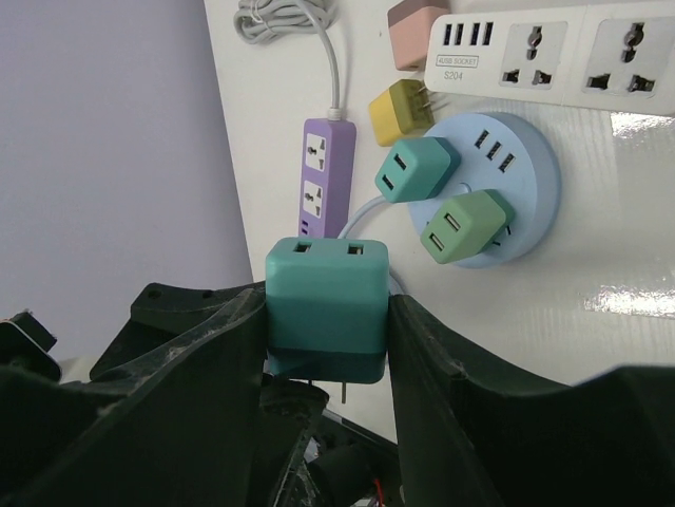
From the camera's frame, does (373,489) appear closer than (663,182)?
No

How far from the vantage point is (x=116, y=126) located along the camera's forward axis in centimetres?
61.9

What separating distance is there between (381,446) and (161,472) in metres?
0.451

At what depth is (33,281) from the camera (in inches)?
21.75

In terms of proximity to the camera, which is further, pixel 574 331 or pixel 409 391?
pixel 574 331

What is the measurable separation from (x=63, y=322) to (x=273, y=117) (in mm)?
405

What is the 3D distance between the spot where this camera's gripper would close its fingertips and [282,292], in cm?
2.3

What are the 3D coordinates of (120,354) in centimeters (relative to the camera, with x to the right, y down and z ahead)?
(-10.6, 5.2, 20.4)

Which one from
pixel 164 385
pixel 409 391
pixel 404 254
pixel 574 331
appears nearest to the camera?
pixel 164 385

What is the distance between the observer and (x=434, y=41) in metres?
0.281

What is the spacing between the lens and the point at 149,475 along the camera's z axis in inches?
2.33

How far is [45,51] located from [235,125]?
273mm

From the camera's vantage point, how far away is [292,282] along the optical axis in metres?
0.131

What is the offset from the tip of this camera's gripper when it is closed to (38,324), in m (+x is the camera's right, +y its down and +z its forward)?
(-0.145, 0.018, 0.055)

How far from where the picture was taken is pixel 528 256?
0.286 metres

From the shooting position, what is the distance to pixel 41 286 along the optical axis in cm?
55.8

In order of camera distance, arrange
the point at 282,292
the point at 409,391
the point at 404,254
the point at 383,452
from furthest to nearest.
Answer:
the point at 383,452, the point at 404,254, the point at 282,292, the point at 409,391

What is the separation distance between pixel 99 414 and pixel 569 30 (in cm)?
26.0

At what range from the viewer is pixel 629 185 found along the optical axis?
0.756 feet

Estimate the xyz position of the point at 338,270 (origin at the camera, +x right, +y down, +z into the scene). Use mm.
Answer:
(1, 6, 129)

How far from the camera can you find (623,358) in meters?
0.248

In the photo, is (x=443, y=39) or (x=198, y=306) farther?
(x=443, y=39)

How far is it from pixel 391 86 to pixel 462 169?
0.096m

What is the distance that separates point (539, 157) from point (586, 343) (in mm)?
123

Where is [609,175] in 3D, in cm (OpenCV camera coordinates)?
(15.9, -4.3, 23.8)

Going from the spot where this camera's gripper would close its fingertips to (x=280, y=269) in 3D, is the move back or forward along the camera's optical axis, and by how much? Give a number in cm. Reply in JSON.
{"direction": "back", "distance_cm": 1.9}

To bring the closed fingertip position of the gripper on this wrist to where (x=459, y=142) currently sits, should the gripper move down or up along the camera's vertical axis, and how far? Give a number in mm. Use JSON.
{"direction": "up", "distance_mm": 92}
